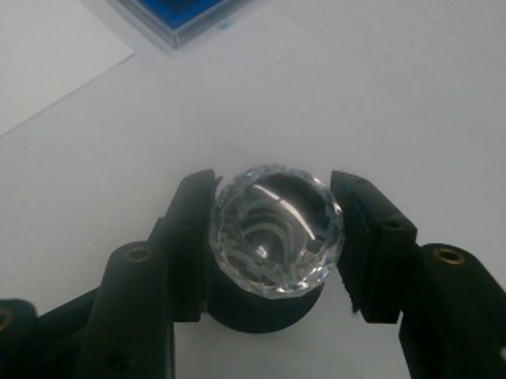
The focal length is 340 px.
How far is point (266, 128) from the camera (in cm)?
19.9
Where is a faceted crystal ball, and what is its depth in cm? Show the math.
Location: (275, 225)
Edge pixels: (275, 166), (275, 297)
Size in the image = 297 − 166 = 131 px
Physical size ≈ 3.4 cm
Depth = focal length × physical size ÷ size in the image = 340 × 3.4 ÷ 131 = 8.8 cm
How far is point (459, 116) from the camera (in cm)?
21.6
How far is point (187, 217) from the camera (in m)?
0.081
